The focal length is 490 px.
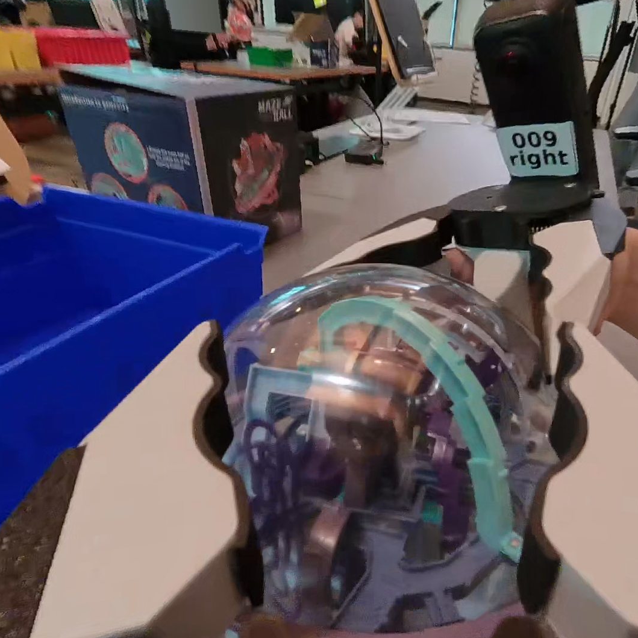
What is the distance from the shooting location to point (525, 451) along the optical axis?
12.8cm

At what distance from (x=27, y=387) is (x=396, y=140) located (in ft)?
3.993

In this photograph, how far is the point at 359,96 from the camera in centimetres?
424.1

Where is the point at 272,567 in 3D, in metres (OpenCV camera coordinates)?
(-0.011, 0.069, 0.131)

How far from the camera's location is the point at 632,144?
2907 mm

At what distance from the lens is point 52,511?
0.080 metres

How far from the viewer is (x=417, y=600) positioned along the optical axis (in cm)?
11.9

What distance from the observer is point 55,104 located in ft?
6.613

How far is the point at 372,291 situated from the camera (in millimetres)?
165

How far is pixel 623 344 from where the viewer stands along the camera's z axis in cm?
41.1

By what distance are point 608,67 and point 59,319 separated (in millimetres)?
3501

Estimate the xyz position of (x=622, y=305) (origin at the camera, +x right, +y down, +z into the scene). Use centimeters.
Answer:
(21.7, -0.9, 31.5)

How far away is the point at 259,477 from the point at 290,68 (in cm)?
394.9

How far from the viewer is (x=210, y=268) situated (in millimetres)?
319

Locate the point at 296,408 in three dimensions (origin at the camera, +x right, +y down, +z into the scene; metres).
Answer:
(-0.004, 0.026, 0.137)

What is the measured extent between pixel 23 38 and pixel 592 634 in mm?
2280
